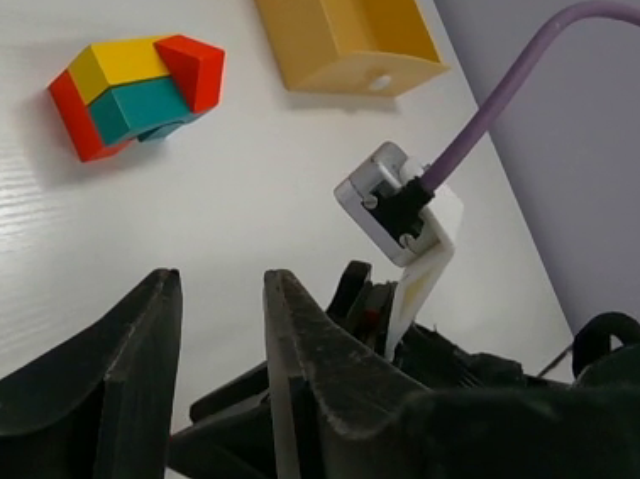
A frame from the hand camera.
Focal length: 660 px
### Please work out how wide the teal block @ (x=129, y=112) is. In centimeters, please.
2.9 cm

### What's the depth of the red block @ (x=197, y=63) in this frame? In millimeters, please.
I'd say 382 mm.

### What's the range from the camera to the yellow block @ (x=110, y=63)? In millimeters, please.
Estimated at 355 mm.

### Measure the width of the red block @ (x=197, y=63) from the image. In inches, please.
Probably around 1.3 in.

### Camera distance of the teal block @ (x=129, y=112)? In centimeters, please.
35.3 cm, roughly.

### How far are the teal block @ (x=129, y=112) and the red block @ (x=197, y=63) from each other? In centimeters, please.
~5.5 cm

